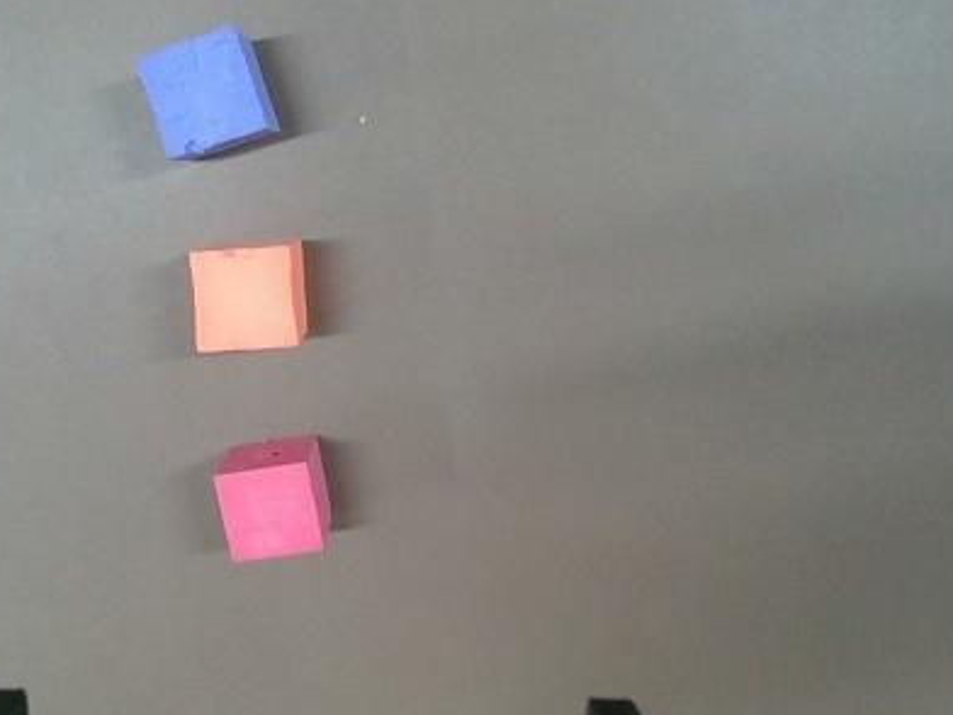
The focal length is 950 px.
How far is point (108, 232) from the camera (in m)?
0.610
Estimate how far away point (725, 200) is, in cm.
58.9
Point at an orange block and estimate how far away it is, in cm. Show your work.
Pixel: (249, 288)
Edges: (195, 302), (304, 293)
Apparent size = √((304 − 195)² + (302 − 293)²) = 109 px
Physical size ≈ 6.5 cm
Depth = focal length × physical size ÷ apparent size = 950 × 6.5 ÷ 109 = 56.7 cm
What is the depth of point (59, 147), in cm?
59.9
